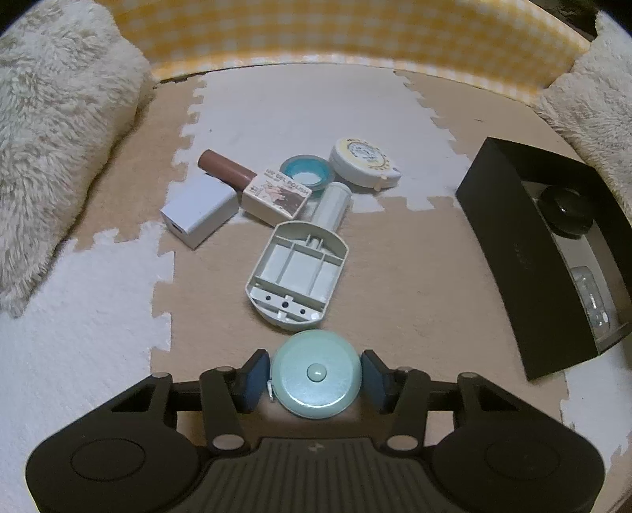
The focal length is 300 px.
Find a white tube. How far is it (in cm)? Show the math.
Pixel: (330, 205)
Edge pixels: (320, 200), (344, 211)
Apparent size = √((344 − 320)² + (211 − 200)²) = 26 px
Physical size ≈ 1.8 cm
Depth = focal length × physical size ÷ apparent size = 300 × 1.8 ÷ 26 = 20.8 cm
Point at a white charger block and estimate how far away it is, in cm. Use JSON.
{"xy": [197, 215], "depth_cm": 18.2}
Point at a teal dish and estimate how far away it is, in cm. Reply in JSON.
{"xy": [307, 172], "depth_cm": 22.5}
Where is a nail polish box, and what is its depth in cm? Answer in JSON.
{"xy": [276, 195], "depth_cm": 19.1}
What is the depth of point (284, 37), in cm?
30.3
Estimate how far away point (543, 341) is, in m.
0.151
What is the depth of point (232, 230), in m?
0.206
